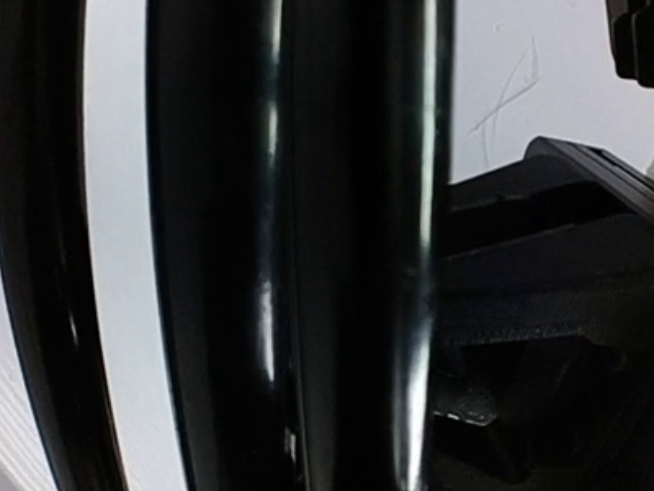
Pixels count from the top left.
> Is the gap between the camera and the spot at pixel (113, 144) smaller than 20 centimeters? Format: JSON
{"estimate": false}
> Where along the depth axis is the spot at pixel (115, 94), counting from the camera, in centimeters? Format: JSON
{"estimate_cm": 27.6}
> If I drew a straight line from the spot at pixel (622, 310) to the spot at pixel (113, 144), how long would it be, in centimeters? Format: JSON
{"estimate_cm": 25.7}
